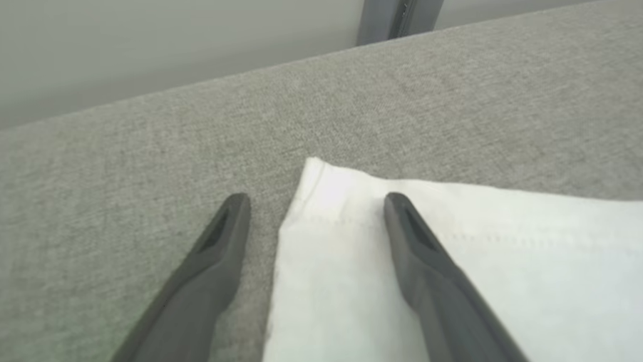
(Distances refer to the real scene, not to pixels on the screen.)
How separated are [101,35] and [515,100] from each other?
1.308 ft

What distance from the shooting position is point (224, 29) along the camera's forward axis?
0.390 m

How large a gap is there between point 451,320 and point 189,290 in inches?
2.01

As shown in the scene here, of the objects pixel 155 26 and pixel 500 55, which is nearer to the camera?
pixel 500 55

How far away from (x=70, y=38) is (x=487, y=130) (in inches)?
16.26

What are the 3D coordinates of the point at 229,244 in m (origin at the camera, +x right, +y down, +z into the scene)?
(-0.021, 0.015, 0.081)

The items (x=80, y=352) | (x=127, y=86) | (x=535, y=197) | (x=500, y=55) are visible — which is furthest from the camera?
(x=127, y=86)

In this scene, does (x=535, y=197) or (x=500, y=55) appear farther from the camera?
(x=500, y=55)

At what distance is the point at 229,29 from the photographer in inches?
15.42

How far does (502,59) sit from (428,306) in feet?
0.359

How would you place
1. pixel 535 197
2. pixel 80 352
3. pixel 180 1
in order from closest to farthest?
pixel 80 352 → pixel 535 197 → pixel 180 1

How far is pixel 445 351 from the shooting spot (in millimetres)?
62

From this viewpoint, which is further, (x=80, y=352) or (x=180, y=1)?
(x=180, y=1)

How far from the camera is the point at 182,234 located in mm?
90

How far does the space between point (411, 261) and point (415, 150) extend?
0.043 metres

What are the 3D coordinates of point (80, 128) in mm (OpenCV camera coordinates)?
(-80, -17, 116)

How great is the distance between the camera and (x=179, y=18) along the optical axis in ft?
1.199

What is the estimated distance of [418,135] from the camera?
0.113 metres

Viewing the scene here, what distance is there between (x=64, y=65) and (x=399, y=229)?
44.0cm

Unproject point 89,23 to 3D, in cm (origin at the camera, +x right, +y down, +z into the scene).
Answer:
(-22.9, -15.7, 34.4)

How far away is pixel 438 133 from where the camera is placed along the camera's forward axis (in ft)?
0.372

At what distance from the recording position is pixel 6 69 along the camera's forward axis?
1.190 ft

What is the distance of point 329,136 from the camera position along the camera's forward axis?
11.2 centimetres
